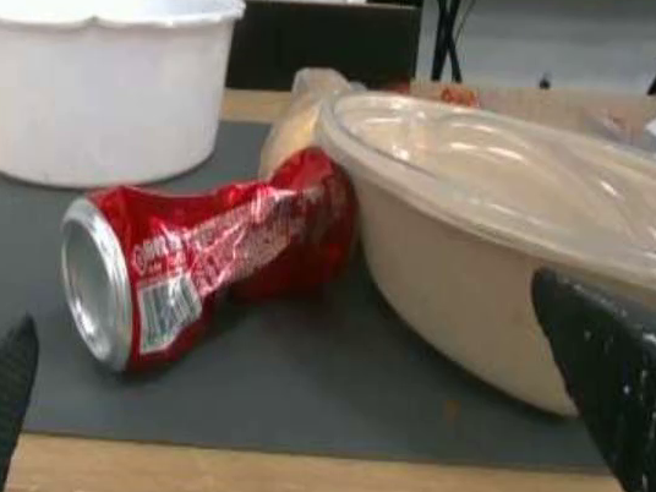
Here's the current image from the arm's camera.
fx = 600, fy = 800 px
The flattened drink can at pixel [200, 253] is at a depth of 0.246 m.
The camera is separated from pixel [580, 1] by 2.777 m.
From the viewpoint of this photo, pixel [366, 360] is 0.275 m away.
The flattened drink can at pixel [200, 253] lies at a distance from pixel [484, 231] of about 0.111 m.
